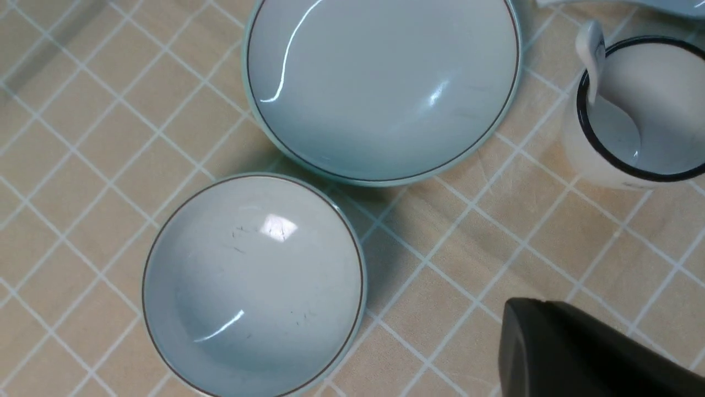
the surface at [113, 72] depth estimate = 35.5 cm
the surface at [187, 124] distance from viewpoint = 34.3 cm
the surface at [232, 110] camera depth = 34.3 cm
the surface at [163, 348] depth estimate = 27.3 cm
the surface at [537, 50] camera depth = 33.4 cm
